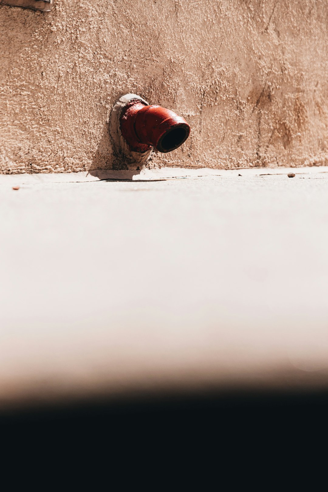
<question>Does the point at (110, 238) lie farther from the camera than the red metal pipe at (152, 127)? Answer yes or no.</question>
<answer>No</answer>
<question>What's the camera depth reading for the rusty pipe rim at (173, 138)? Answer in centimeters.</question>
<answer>102 cm, roughly.</answer>
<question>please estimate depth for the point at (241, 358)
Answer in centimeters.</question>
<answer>That's 43 cm.</answer>
